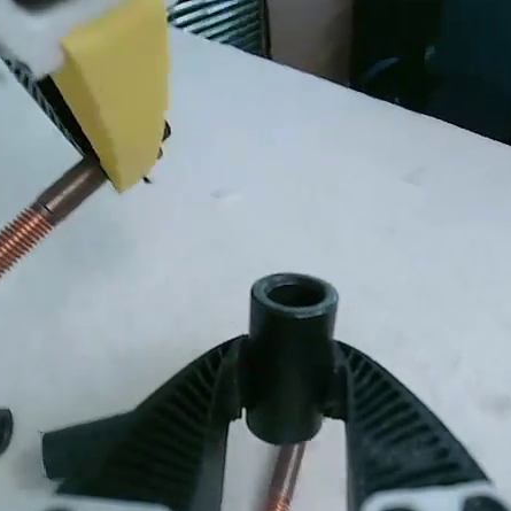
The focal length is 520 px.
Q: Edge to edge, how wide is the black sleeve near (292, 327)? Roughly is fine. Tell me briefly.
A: Something like 22 millimetres.
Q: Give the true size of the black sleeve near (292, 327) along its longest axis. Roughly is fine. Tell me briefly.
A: Approximately 44 millimetres.
